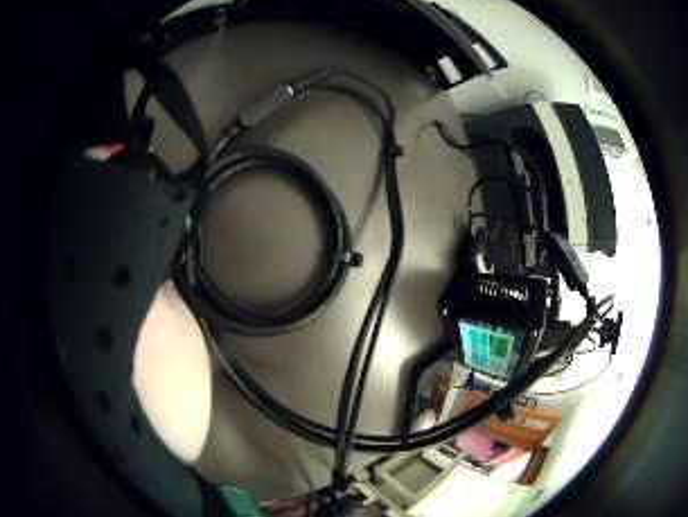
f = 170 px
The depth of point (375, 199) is 13.4 centimeters.
